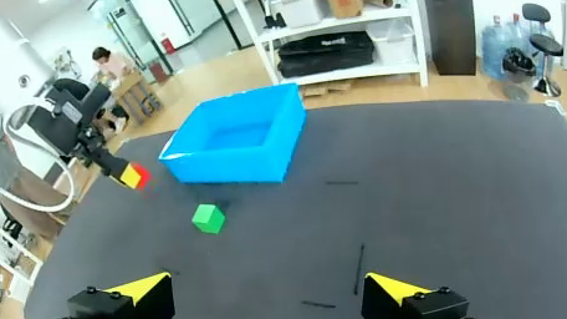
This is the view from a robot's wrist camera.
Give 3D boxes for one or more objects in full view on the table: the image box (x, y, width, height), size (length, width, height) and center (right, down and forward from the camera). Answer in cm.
- green cube: [193, 204, 32, 30], [3.7, 3.4, 2.6], [-10.4, 8.7, 36.0] cm

